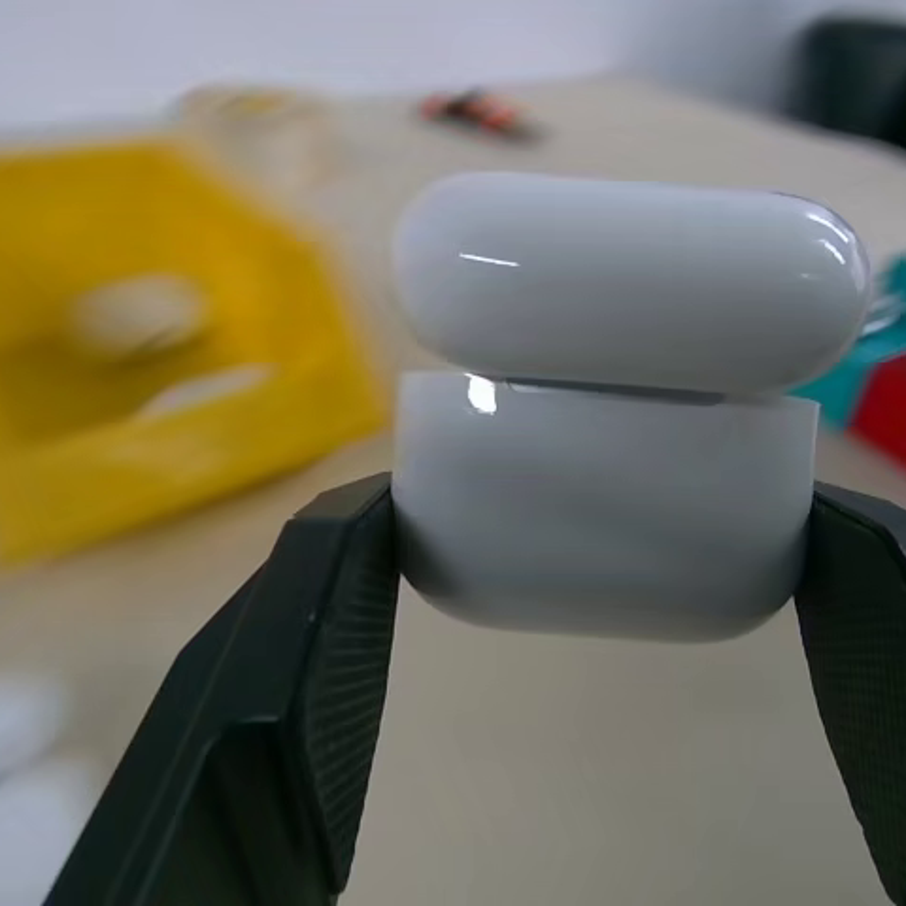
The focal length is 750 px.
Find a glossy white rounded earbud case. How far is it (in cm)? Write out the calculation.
Location: (606, 482)
Edges: (606, 633), (638, 183)
Size in the image = sqrt((638 - 606)^2 + (633 - 183)^2) = 451 px
True size ≈ 5.1 cm
Distance from the camera = focal length * true size / size in the image = 750 * 5.1 / 451 = 8.5 cm
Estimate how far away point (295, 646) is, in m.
0.063
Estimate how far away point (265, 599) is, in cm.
6.7
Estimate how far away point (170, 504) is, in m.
0.209
